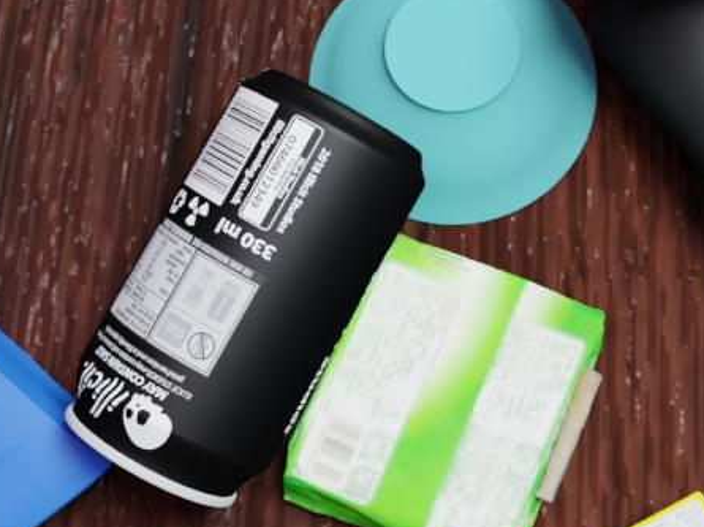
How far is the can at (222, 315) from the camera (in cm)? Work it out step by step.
Edge pixels: (344, 106), (137, 478)
True span ≈ 15.8 cm
Apparent span = sqrt((344 - 137)^2 + (478 - 106)^2) = 426 px
Focal length ≈ 1450 px
Depth = focal length * true span / apparent span = 1450 * 15.8 / 426 = 53.8 cm
